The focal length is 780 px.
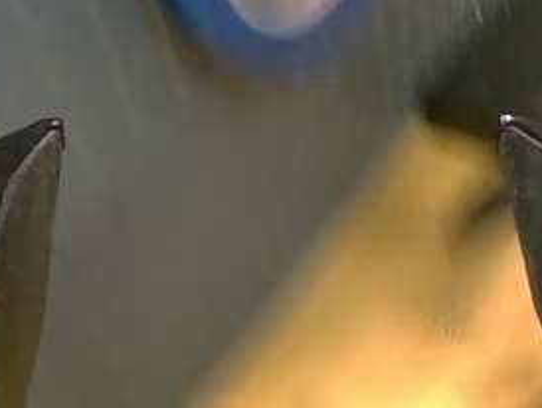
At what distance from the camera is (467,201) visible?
508 millimetres

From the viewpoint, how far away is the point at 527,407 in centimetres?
38.8

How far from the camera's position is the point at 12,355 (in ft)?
0.322

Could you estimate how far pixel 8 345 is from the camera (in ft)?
0.318
